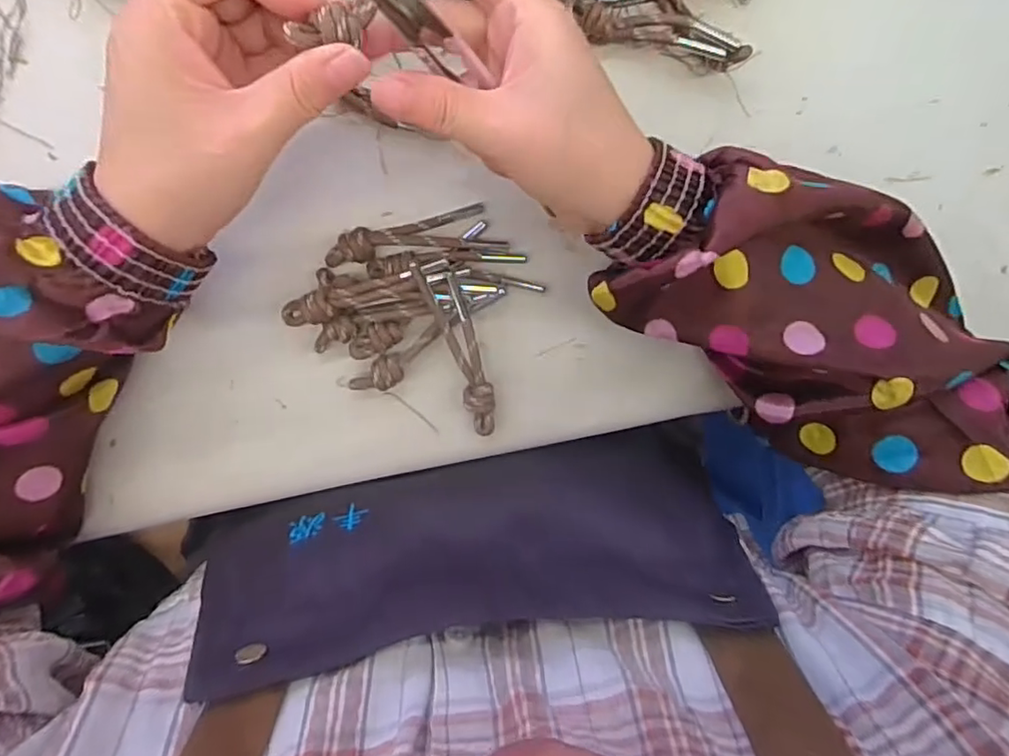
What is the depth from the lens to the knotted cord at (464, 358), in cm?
31.0
